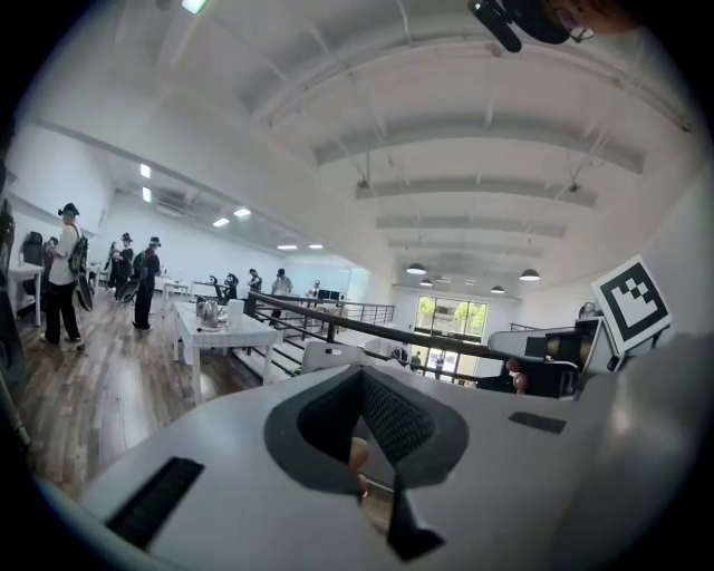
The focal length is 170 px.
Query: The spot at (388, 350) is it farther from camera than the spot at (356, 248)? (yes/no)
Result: yes
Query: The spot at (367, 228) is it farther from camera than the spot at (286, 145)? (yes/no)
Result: yes
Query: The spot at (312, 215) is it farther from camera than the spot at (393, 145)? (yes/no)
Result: yes
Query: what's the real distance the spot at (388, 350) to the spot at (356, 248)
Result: ~5.81 m
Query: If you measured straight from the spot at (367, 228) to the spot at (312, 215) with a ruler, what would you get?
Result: They're about 2.25 m apart.
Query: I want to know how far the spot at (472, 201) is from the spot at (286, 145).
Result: Roughly 3.99 m.
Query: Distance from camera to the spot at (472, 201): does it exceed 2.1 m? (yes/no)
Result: yes
